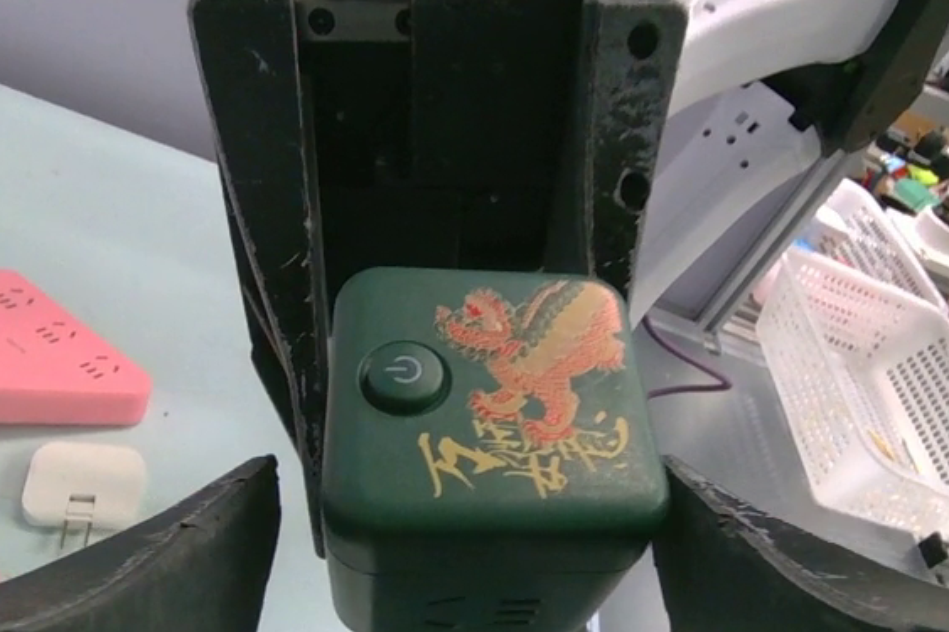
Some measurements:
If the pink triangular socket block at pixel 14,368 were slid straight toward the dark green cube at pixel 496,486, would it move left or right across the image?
right
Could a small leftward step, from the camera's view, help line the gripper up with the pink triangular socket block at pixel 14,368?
yes
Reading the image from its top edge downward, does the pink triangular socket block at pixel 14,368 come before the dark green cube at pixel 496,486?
yes
